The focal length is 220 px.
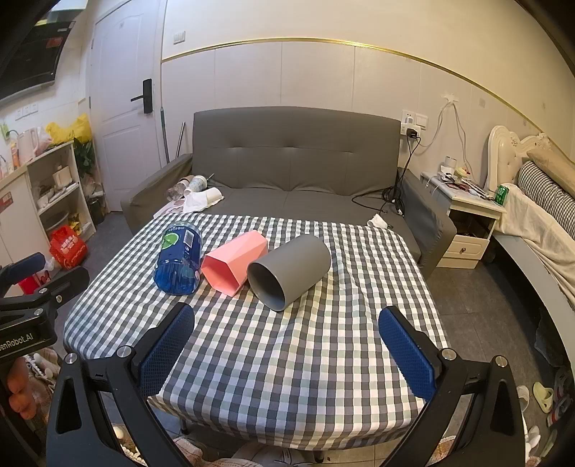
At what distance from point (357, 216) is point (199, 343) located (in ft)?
2.749

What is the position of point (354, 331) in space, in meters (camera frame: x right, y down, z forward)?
(0.083, 0.111, 0.251)

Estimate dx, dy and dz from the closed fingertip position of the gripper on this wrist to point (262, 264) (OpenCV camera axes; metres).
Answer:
(-0.031, -0.010, 0.121)

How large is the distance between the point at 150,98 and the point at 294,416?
1.684 meters

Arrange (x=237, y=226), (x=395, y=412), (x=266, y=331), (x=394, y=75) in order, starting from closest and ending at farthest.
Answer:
(x=395, y=412) < (x=266, y=331) < (x=237, y=226) < (x=394, y=75)

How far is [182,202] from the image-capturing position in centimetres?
100.5

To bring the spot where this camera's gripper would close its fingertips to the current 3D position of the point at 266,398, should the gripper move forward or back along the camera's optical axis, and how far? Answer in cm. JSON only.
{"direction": "forward", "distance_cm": 5.1}

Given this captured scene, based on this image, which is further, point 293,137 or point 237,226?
point 293,137

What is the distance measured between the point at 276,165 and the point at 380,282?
3.072 feet

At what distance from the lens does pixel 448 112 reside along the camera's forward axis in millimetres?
895

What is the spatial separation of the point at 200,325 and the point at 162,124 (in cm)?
125.5

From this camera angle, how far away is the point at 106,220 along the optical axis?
150.3 cm

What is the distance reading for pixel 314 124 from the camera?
1.013 metres

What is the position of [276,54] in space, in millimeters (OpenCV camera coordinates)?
(-65, -1013, 882)

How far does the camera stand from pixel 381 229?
45.6 cm

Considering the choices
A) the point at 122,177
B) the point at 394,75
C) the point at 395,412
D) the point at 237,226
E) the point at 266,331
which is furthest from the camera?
the point at 122,177

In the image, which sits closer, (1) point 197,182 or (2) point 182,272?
(2) point 182,272

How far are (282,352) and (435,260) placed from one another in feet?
2.611

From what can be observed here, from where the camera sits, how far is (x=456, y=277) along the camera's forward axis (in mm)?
1026

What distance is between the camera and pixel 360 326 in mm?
256

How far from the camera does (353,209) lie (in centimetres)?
98.1

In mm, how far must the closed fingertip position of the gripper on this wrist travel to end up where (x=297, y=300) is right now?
170

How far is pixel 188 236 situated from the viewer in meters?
0.308

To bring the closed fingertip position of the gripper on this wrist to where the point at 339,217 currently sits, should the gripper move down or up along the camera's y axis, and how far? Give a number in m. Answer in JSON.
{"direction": "up", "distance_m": 0.138}

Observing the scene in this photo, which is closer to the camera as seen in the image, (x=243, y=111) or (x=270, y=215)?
(x=270, y=215)

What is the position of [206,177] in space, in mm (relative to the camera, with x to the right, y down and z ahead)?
(-468, -367, 1176)

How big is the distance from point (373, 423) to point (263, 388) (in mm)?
119
